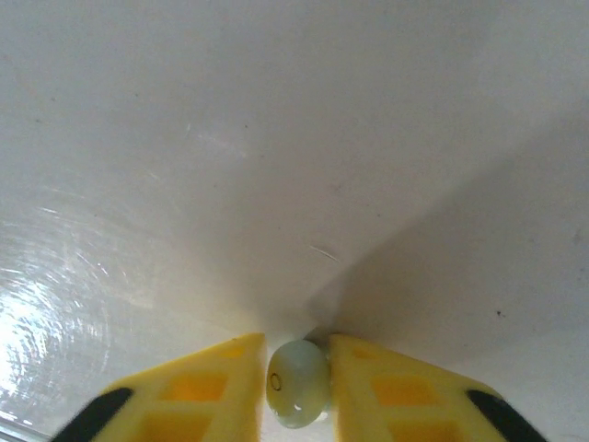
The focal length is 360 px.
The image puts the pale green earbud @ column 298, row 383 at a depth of 8.2 centimetres.
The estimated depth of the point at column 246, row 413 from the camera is 6.0 centimetres.
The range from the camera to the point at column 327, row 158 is 6.3 centimetres.
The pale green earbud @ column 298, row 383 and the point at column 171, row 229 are 4.5 centimetres apart.
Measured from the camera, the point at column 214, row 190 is 7.2 centimetres away.
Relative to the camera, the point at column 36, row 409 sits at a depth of 15.4 centimetres.
